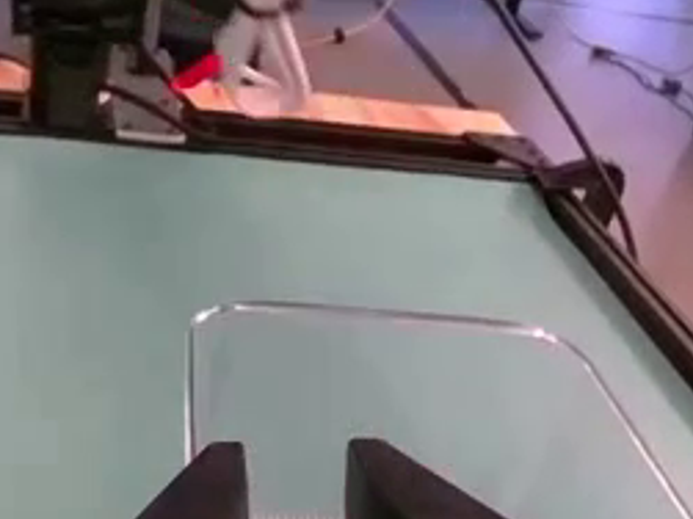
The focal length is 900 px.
Let me know the depth of pixel column 64, row 64. Round it. Spell it out.

Sixty centimetres.

Based on this photo, what's the distance between pixel column 592, row 230 and pixel column 661, row 506? Round it. Spell it out.

Twenty-six centimetres.

Need the closer of pixel column 244, row 12 and pixel column 194, row 247 to the camera.

Pixel column 244, row 12.

From the camera, how far is pixel column 95, row 313? Round it. Spell it out.

Forty-six centimetres.

So how far away from us is pixel column 661, row 506 in this picture? Round it. Spell it out.

Forty-three centimetres.

Tell me if pixel column 53, row 294 is farther away than pixel column 592, row 230. (yes/no)

No.

